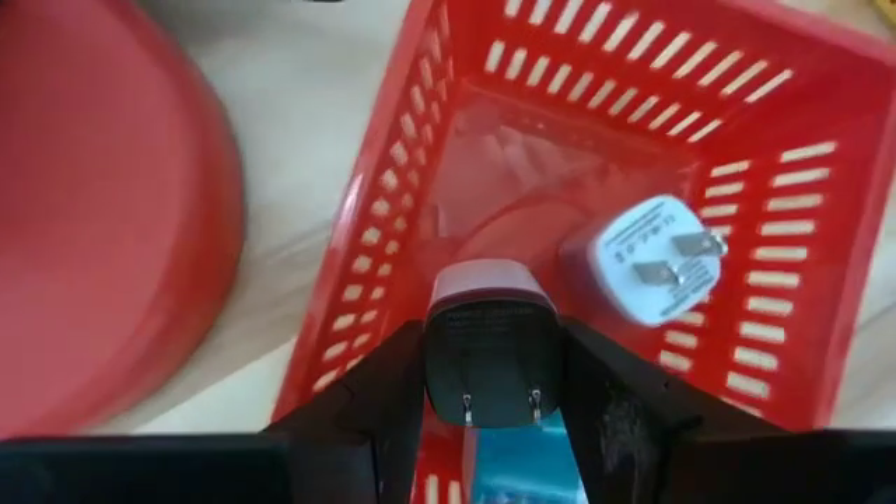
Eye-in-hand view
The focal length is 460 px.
After rotating the image 180 degrees, is the white plug adapter at (644, 259) on the left or right of the dark plug adapter at (490, 343)?
Left
Which way, left or right, should the view swing so the shot moves off the white plug adapter at (644, 259) and onto the dark plug adapter at (490, 343)?
Left
With pixel rows counted downward from the top edge, which has the larger row number, the white plug adapter at (644, 259) or the dark plug adapter at (490, 343)?
The dark plug adapter
